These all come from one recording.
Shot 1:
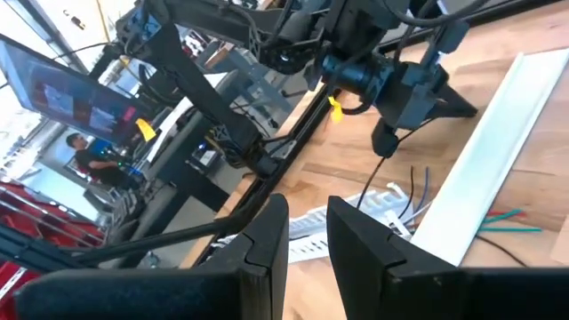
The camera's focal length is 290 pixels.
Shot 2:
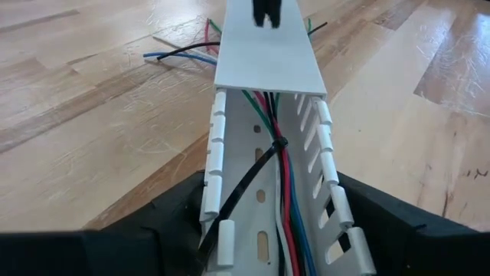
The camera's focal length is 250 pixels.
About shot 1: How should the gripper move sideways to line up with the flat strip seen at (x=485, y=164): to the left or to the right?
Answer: right
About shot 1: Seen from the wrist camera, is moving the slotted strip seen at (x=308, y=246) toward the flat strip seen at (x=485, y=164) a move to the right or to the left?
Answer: right
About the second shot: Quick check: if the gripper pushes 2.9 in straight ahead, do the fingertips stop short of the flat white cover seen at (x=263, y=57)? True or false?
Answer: false
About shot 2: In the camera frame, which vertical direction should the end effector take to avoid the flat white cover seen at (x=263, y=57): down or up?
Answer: down
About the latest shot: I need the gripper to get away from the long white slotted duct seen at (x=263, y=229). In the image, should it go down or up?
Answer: up
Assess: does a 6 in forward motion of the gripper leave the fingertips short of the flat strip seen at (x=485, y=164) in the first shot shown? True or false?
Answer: true
